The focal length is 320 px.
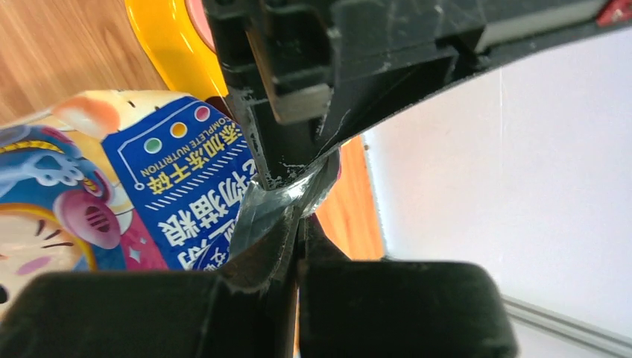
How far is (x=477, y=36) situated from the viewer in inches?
2.32

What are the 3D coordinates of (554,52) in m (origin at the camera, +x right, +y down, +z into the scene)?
(0.298, -0.154, 0.391)

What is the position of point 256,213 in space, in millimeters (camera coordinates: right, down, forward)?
(-24, 16, 137)

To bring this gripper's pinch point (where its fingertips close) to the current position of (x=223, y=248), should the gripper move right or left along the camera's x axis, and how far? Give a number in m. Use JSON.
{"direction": "left", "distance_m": 0.049}

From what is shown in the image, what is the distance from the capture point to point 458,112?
502 millimetres

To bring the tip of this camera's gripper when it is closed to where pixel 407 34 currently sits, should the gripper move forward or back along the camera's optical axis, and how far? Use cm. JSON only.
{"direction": "back", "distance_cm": 9.8}

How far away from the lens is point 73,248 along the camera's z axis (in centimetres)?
14.7

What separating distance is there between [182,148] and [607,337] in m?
0.689

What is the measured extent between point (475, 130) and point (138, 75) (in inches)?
18.43

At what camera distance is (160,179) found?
20.7 centimetres

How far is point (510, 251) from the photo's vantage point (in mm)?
556

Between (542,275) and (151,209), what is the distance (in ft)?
2.011

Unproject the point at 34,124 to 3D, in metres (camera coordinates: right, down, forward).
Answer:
(-0.165, -0.032, 0.188)

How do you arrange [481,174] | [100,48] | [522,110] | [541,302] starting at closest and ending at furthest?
[100,48] < [522,110] < [481,174] < [541,302]

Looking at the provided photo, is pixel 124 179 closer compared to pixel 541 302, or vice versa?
pixel 124 179

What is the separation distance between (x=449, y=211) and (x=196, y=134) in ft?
1.700

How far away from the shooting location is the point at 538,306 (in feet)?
1.867

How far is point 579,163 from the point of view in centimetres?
42.7

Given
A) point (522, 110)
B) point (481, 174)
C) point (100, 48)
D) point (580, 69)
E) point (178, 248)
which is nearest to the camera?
point (178, 248)

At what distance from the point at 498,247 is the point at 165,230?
571 millimetres

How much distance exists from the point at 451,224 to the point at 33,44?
64.3 centimetres

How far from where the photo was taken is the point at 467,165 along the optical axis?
0.534m

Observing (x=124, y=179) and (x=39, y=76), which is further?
(x=39, y=76)

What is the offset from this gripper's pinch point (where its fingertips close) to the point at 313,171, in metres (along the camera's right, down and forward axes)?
(0.006, -0.020, -0.010)

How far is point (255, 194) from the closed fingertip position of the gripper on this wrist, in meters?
0.026

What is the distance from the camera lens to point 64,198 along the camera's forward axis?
6.34 inches

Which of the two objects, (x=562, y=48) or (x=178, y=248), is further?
(x=562, y=48)
